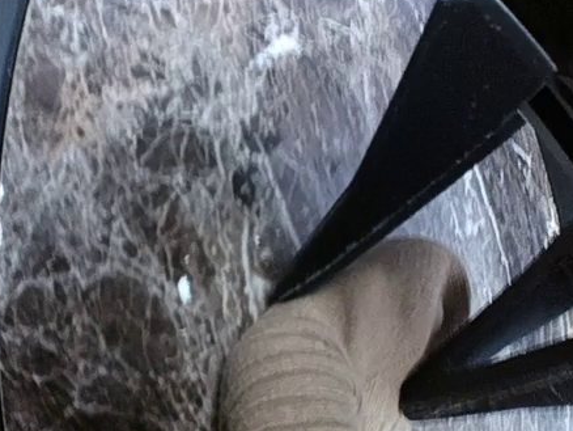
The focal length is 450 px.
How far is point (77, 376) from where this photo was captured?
77 mm

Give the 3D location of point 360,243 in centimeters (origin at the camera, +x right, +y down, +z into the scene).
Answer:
(1.4, 0.5, 8.5)

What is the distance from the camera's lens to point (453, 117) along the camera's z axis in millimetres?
66

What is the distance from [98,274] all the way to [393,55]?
166 mm

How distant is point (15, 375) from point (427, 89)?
0.287 ft

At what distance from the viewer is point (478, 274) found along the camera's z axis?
19.8 cm

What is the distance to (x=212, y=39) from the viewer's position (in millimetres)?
124

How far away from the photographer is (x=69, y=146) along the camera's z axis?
88 mm

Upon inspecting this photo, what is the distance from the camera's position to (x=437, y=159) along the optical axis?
70 mm

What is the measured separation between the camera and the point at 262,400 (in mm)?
76

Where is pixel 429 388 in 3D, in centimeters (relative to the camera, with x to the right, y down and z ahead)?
(3.7, 4.4, 10.4)

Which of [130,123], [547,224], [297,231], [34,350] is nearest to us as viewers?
[34,350]

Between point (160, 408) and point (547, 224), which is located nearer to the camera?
point (160, 408)

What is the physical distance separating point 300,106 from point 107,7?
0.067 metres

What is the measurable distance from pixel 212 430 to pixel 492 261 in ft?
0.572

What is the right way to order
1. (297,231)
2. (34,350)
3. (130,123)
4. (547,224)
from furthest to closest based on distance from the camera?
(547,224)
(297,231)
(130,123)
(34,350)

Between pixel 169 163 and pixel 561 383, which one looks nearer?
pixel 561 383

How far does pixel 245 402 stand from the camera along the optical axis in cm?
7.7

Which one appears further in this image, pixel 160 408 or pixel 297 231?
pixel 297 231

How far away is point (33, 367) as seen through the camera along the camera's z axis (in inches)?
2.82

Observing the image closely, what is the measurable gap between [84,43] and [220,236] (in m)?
0.058

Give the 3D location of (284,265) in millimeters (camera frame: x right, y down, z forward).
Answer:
(-1, 13, 120)

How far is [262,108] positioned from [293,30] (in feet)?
0.136
